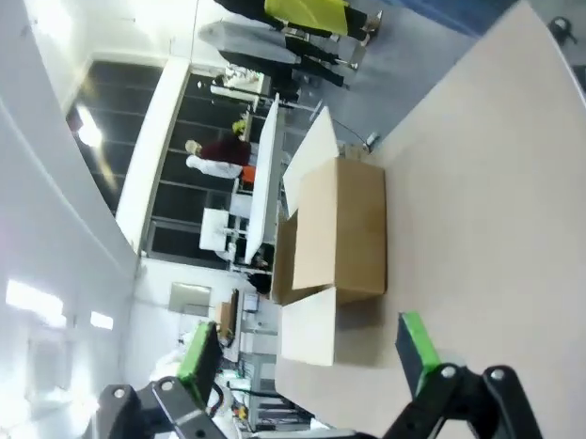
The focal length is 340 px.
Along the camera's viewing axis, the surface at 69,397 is two hundred seventy-two centimetres out.
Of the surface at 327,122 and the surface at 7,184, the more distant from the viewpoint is the surface at 7,184.
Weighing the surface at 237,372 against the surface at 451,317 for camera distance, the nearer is the surface at 451,317.
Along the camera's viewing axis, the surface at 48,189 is two hundred forty centimetres out.
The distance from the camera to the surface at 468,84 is forty-three centimetres.
